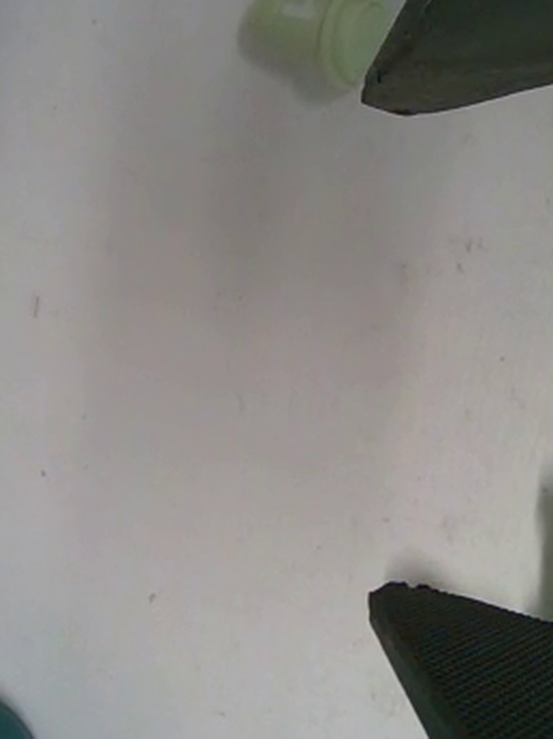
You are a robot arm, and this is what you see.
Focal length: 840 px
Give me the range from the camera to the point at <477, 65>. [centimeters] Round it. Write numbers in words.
Twelve centimetres.
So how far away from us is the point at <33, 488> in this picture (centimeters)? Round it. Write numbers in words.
Thirty-seven centimetres.
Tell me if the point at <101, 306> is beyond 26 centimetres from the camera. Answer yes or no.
Yes.
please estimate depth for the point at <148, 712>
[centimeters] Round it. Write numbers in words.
Thirty-six centimetres.
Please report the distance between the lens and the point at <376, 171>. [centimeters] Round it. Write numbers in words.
Thirty-one centimetres.
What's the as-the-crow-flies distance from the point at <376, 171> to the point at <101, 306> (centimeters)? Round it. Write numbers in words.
Thirteen centimetres.
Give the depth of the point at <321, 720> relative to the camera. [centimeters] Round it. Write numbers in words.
Thirty-three centimetres.
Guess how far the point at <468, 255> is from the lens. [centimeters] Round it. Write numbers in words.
Thirty centimetres.
